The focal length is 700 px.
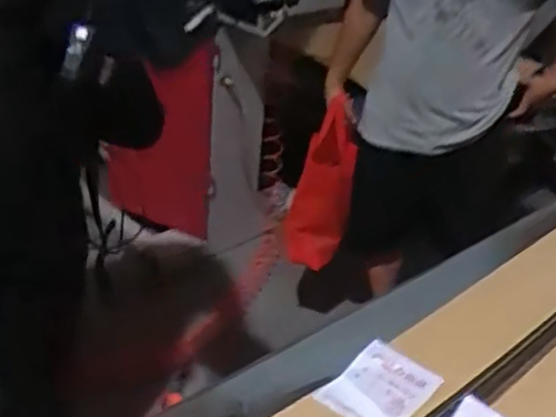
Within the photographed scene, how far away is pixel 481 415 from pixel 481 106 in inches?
42.78

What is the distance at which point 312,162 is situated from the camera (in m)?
1.582

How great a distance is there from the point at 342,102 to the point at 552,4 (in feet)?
1.599

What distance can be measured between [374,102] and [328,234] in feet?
1.108

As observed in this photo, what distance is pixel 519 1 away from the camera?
1410 mm

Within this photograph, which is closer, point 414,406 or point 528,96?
point 414,406

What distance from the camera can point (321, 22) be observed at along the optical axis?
1.832 meters

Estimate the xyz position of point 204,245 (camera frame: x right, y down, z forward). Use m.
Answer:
(-0.210, 0.106, 1.992)

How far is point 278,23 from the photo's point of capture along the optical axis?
1.531m

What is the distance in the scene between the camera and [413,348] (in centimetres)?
64.6

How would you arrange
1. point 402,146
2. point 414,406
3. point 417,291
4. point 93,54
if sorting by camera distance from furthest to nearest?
1. point 402,146
2. point 417,291
3. point 93,54
4. point 414,406

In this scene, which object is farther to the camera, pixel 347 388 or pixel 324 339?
pixel 324 339

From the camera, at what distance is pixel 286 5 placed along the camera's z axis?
58.02 inches

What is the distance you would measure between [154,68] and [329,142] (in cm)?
78.6

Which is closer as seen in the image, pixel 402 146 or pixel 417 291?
pixel 417 291

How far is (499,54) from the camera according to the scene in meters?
1.464

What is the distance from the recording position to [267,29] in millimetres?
1521

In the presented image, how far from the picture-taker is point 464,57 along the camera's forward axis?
1447 mm

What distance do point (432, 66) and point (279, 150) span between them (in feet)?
1.996

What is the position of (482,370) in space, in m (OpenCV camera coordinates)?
(0.188, 0.149, 0.640)

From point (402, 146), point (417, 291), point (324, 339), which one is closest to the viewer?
point (324, 339)

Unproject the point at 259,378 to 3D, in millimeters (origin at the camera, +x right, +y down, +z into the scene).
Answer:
(-21, 195, 798)
